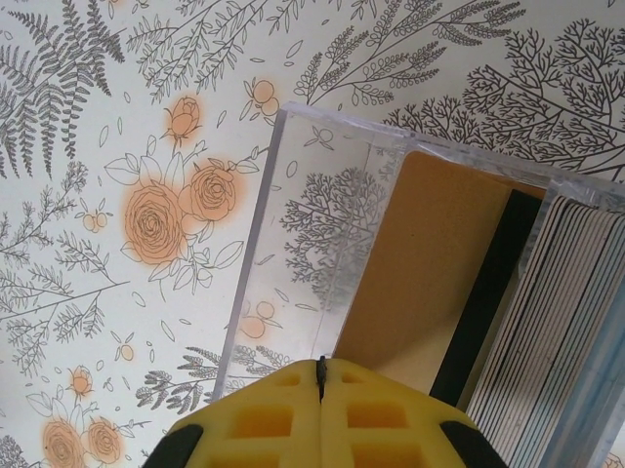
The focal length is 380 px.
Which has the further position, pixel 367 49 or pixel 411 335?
pixel 367 49

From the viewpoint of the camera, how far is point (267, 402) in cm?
7.0

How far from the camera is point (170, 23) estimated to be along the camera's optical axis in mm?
183

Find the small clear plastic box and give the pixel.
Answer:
(294, 224)

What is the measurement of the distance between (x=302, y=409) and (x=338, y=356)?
0.026 m

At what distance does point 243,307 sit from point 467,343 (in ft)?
0.381

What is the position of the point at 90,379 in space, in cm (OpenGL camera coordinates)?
(-13.7, -8.9, -22.9)

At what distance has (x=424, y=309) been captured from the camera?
0.089 meters

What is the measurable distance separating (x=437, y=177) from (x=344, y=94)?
86 mm

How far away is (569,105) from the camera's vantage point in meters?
0.125

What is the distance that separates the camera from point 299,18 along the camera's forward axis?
0.158 meters

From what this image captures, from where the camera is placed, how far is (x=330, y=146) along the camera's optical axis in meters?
0.158

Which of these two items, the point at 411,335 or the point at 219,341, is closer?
the point at 411,335

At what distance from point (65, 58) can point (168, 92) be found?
7.7 cm

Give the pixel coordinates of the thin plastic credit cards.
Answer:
(562, 323)

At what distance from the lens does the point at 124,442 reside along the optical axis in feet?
0.732

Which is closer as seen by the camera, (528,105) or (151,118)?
(528,105)

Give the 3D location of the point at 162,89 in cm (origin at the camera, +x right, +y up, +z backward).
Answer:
(-7.6, 7.2, -18.8)

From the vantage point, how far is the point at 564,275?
0.077 meters
